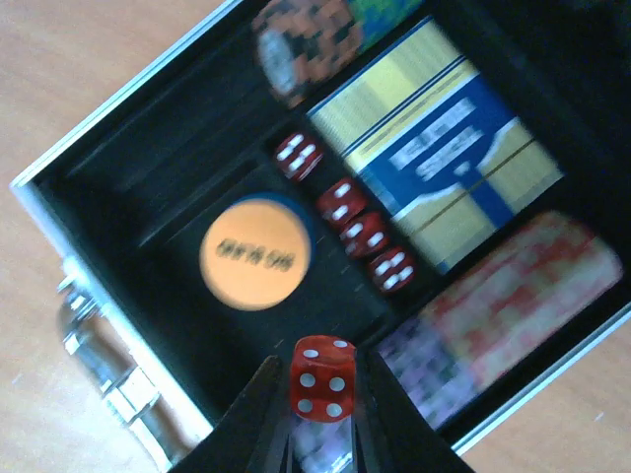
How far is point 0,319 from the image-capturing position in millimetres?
194

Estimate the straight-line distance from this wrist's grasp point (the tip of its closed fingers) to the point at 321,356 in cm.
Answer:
0.5

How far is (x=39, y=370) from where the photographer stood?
192 mm

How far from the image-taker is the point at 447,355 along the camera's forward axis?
0.14m

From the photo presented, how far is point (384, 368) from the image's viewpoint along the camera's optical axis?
0.08m

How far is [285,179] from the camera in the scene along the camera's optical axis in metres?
0.17

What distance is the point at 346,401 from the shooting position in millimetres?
89

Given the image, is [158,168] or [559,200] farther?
[158,168]

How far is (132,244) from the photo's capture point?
0.18 meters

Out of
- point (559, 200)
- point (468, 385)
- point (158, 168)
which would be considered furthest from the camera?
point (158, 168)

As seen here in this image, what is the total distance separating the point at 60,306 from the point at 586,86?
25.5 centimetres

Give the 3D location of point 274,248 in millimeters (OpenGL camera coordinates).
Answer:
(-19, -6, -177)

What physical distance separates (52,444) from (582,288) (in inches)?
9.82

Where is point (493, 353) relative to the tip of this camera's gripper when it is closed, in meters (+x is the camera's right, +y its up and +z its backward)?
(0.064, -0.009, -0.045)

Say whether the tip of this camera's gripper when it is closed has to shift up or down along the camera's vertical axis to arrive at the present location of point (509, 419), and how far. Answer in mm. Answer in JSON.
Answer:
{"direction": "down", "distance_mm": 54}

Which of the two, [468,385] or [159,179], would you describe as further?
[159,179]

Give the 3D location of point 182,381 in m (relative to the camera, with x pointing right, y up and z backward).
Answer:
(-0.053, -0.058, -0.154)

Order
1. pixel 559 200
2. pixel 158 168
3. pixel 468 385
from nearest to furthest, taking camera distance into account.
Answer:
pixel 468 385, pixel 559 200, pixel 158 168

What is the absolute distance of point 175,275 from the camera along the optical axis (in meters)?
0.18

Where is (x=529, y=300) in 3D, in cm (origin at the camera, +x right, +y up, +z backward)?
(7.9, -2.4, -14.2)

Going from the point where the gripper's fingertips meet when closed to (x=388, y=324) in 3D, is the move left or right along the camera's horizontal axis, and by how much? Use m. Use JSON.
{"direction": "right", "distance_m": 0.031}

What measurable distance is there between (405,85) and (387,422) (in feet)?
0.46

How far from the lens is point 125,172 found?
0.18 metres

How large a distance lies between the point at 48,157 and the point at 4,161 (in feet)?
0.20

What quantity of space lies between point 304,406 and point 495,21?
0.516 feet
